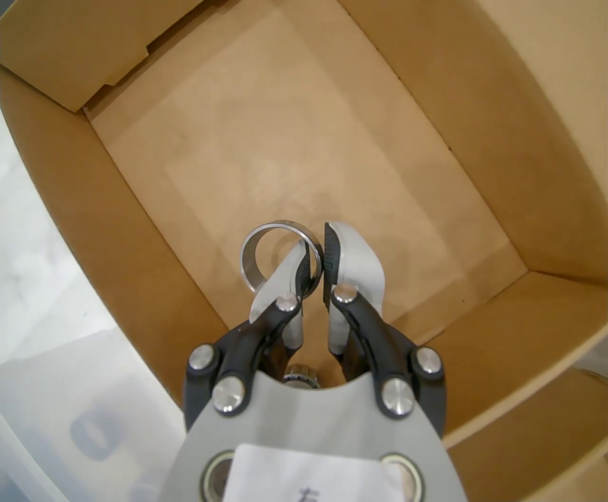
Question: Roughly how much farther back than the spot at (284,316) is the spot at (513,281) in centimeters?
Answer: 7.3 cm

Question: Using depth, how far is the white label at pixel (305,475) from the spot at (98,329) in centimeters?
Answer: 23.0 cm

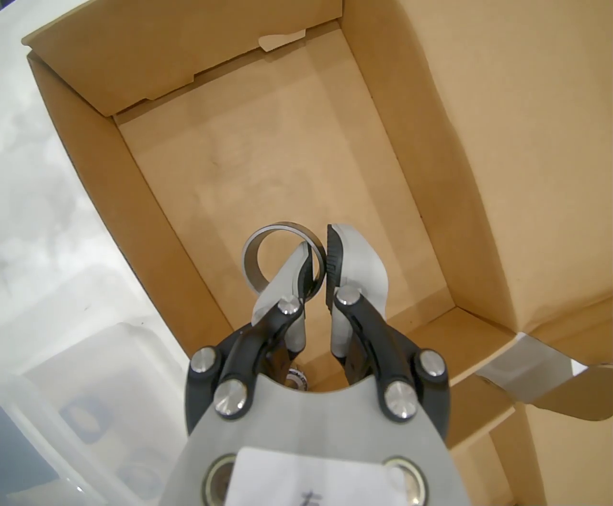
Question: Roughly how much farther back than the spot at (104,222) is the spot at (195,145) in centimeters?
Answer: 6.8 cm

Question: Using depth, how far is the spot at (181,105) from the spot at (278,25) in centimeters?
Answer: 9.7 cm

